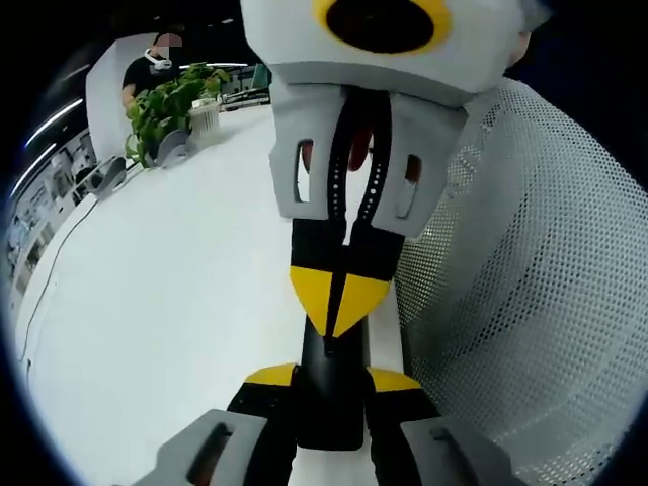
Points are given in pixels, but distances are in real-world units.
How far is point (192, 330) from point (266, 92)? 194.4 centimetres
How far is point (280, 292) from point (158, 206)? 28.6 centimetres
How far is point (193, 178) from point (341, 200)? 36.2 centimetres
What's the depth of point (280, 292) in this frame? About 16.4 centimetres.
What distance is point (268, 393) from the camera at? Roughly 7.2 centimetres.
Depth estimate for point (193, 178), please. Looks like 30.9 centimetres.
